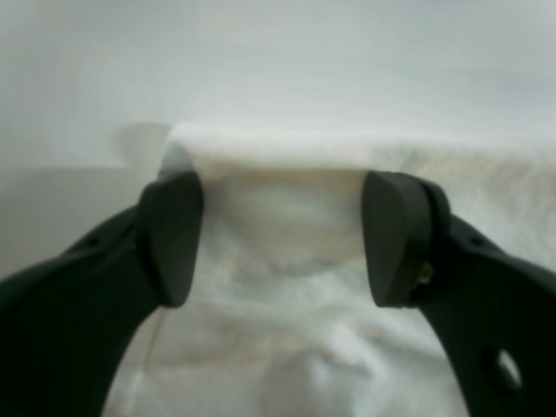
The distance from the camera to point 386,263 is 8.4 cm.
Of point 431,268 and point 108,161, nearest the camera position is point 431,268.
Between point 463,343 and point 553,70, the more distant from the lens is point 553,70.
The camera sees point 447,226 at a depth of 7.5 cm.
